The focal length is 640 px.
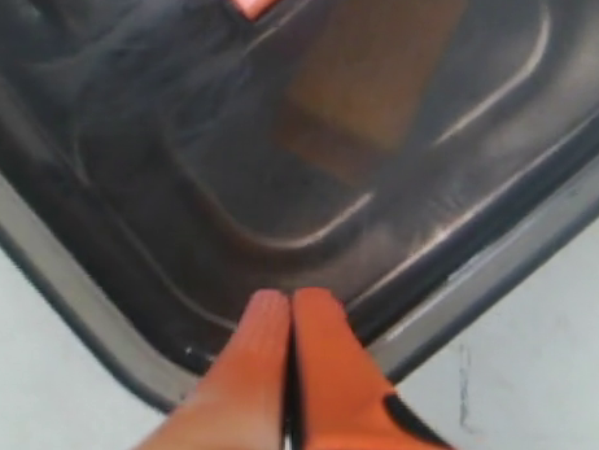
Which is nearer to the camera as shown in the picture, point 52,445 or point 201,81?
point 201,81

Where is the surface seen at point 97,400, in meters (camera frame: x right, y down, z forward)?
(-0.066, 0.057, 0.216)

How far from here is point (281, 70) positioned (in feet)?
0.636

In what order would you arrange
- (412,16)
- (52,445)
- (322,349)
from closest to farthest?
(322,349)
(412,16)
(52,445)

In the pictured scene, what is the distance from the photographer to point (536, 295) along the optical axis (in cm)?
20.4

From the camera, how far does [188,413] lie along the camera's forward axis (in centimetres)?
7.8

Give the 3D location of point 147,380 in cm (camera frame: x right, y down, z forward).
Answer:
(-3.3, 3.3, 14.3)

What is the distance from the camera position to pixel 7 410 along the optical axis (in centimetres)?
21.7

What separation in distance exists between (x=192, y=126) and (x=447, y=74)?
81 millimetres

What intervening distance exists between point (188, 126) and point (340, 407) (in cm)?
13.5

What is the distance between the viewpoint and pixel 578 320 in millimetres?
205

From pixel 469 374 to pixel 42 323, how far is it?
138mm

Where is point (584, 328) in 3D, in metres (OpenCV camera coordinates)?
(0.089, 0.032, 0.205)

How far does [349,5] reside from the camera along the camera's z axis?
0.622 feet

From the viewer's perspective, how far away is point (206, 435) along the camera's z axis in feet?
0.241

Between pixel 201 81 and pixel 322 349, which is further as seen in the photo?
pixel 201 81

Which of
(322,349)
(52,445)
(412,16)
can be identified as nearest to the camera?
(322,349)

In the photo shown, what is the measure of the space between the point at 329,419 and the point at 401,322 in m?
0.065

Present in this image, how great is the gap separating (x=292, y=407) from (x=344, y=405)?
25 mm

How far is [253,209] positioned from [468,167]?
68 mm

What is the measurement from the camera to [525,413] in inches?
8.30

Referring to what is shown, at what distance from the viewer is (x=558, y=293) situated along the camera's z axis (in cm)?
20.4
